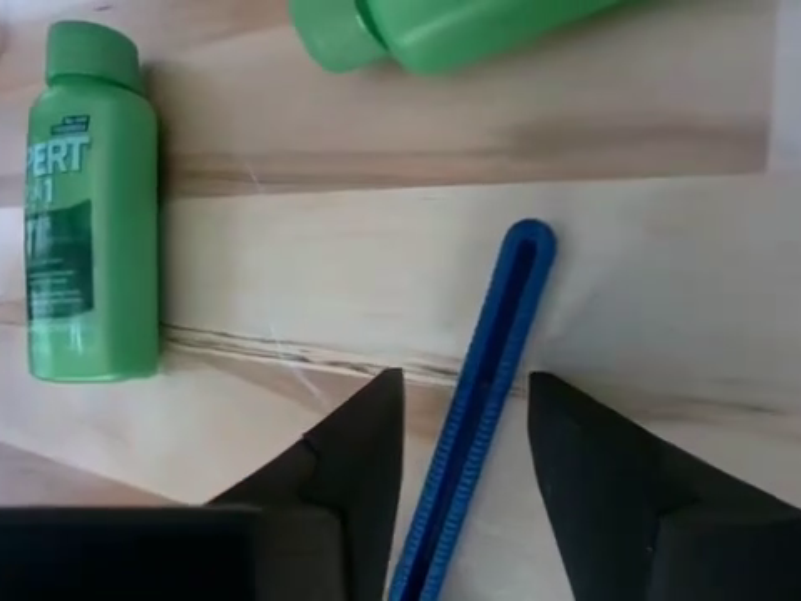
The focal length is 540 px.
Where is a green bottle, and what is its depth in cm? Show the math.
Pixel: (92, 199)
Edges: (24, 201), (157, 201)
Size in the image = 157 − 24 = 133 px
Real size ≈ 2.8 cm
Distance from the camera = focal length × real size / size in the image = 540 × 2.8 / 133 = 11.4 cm
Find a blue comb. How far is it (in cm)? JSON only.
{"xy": [483, 393], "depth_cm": 8.5}
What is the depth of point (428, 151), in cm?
9.0
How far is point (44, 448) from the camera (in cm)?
13.9
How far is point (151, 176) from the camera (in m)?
0.117
